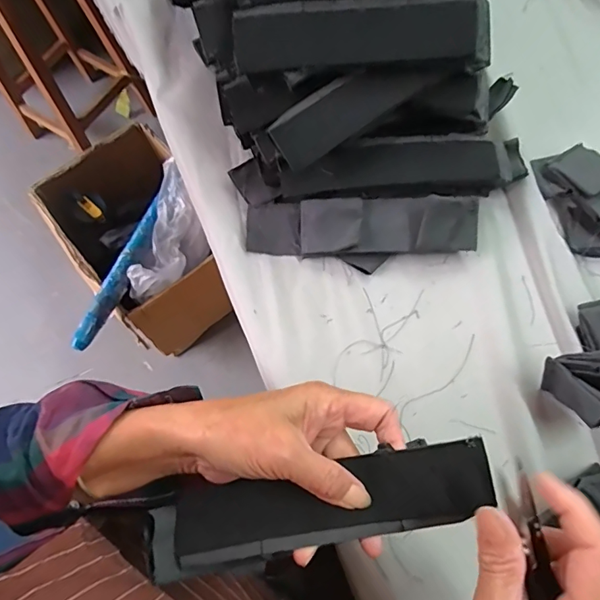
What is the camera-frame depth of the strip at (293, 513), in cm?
26.3
